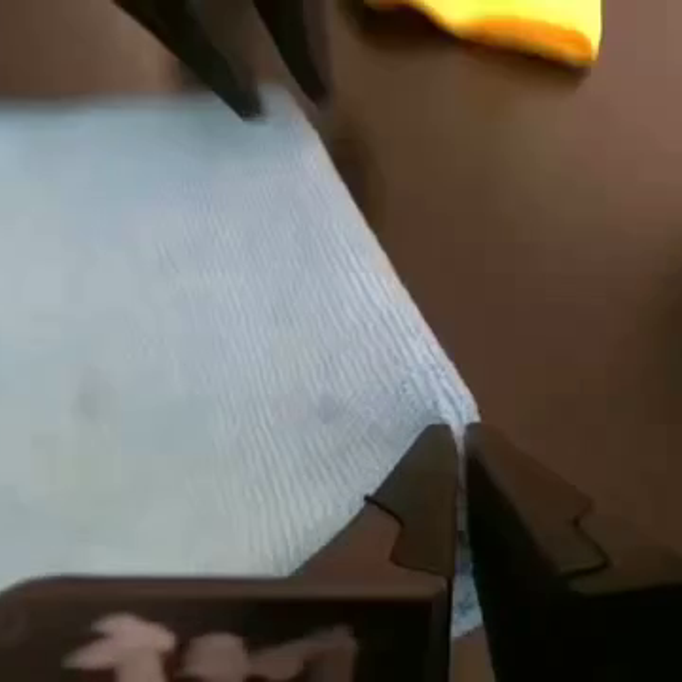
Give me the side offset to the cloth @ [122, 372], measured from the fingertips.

That's 8.2 cm left.

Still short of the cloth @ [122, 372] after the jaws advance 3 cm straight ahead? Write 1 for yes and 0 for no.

1

